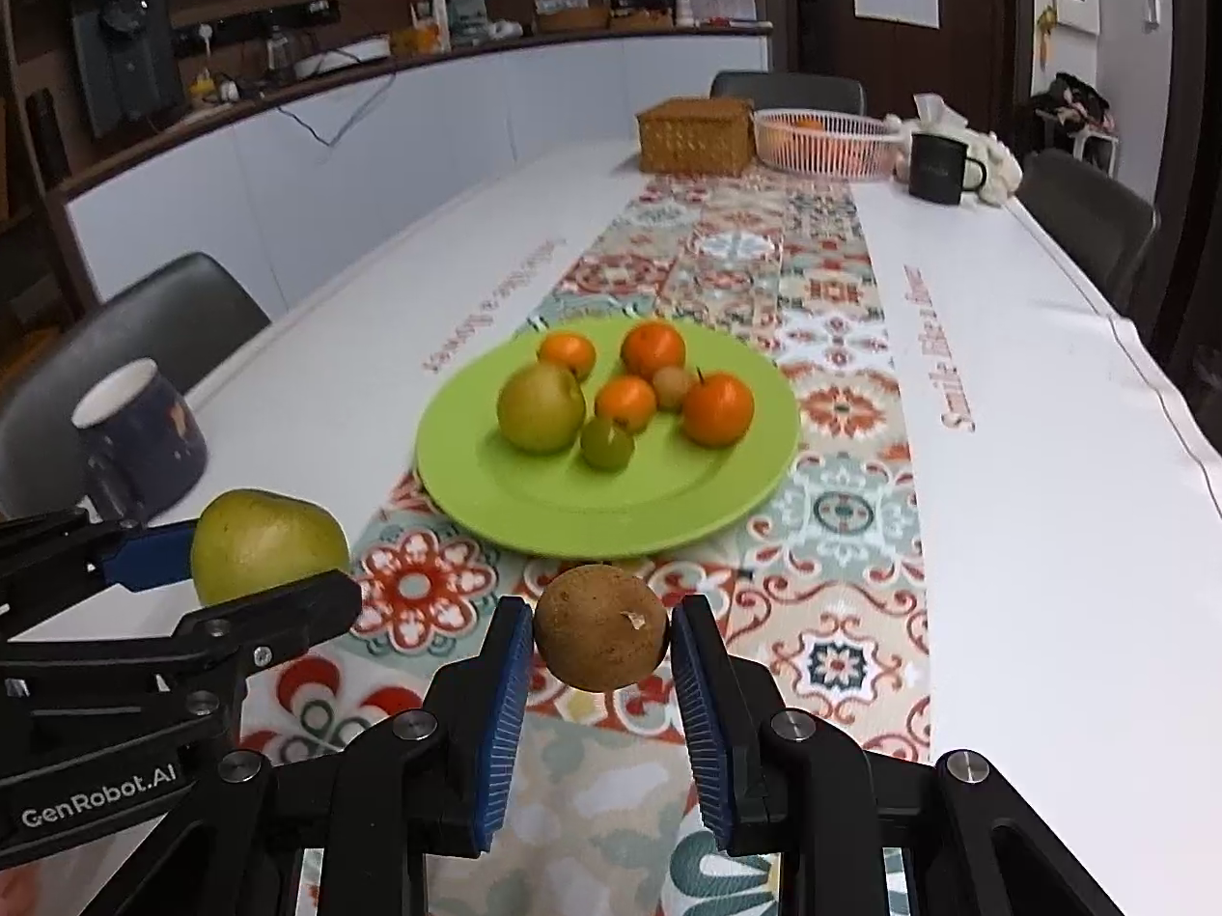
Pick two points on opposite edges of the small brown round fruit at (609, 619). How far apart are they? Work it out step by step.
True size ≈ 2.7 cm
Edges: (550, 672), (648, 586)
Apparent size = sqrt((648 - 550)^2 + (672 - 586)^2) = 130 px
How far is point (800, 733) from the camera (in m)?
0.071
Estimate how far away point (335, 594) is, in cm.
14.1
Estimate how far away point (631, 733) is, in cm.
21.1
